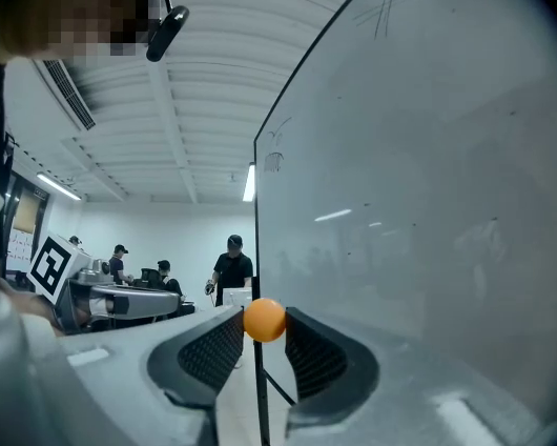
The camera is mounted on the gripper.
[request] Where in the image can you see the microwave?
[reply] not in view
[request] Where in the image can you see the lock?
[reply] no lock visible
